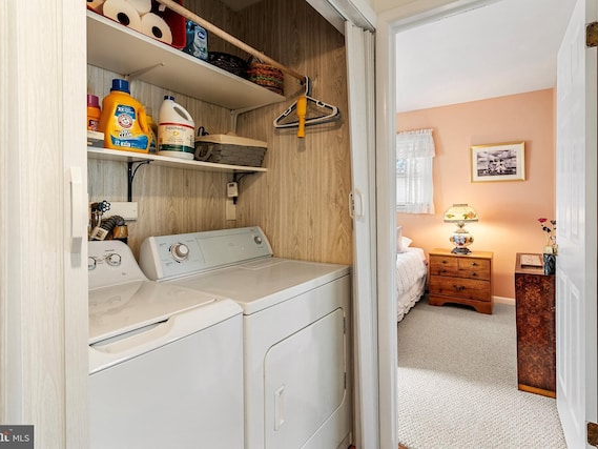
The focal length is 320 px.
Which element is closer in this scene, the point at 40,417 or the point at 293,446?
the point at 40,417

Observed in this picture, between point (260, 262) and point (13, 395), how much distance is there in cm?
128

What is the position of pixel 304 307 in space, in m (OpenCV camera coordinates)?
(0.02, 0.33, 1.29)

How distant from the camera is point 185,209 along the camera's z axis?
176cm

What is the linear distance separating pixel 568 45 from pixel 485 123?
2816mm

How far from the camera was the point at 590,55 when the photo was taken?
1.21 metres

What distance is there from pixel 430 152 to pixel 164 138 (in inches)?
154

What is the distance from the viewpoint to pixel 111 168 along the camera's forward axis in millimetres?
1439

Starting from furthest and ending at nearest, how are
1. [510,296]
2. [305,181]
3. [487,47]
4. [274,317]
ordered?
[510,296] → [487,47] → [305,181] → [274,317]

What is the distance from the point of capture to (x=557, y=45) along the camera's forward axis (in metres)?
2.72

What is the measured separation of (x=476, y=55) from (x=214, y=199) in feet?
8.72

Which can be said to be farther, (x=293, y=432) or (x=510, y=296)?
(x=510, y=296)

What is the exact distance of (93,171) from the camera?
1368 millimetres

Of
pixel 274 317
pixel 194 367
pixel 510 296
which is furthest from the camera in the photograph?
pixel 510 296

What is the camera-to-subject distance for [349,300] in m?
1.65

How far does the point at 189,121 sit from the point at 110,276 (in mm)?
734

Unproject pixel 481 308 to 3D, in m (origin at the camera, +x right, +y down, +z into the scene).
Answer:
(2.11, 0.97, 3.75)

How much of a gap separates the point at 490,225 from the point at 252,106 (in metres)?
3.57

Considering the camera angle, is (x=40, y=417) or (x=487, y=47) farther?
(x=487, y=47)

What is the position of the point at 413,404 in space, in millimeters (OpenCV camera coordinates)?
(731, 1146, 2072)

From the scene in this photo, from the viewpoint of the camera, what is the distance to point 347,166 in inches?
65.6

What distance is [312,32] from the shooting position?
179cm

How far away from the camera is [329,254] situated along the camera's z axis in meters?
1.74
